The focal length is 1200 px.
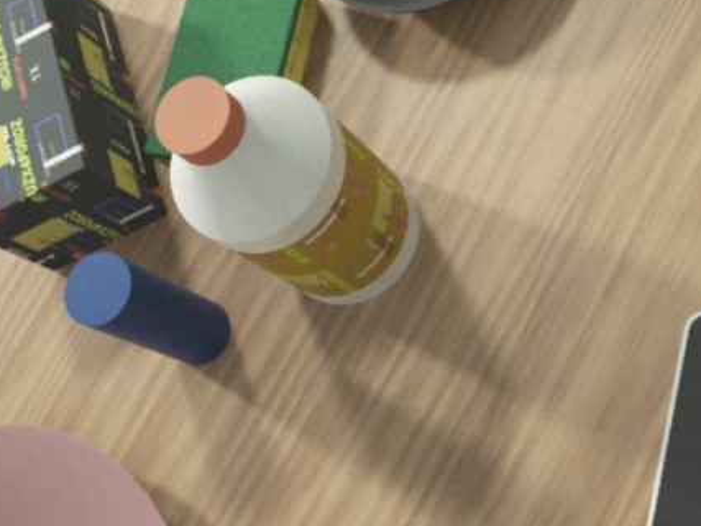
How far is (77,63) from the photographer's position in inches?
23.19

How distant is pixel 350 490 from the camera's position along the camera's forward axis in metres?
0.534

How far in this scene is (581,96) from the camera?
0.541m

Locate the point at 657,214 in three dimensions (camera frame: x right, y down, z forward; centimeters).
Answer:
(13.3, -2.1, 51.3)

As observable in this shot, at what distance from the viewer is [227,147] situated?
43.8 centimetres

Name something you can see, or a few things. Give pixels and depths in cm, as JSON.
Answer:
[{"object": "box", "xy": [38, 114], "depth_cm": 56.6}, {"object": "bottle", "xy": [288, 186], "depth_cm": 45.6}]

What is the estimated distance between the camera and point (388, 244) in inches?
20.76

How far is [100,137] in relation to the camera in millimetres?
576

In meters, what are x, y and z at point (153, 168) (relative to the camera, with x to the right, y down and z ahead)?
(-0.099, -0.048, 0.618)

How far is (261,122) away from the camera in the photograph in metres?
0.451

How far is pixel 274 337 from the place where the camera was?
0.569 meters
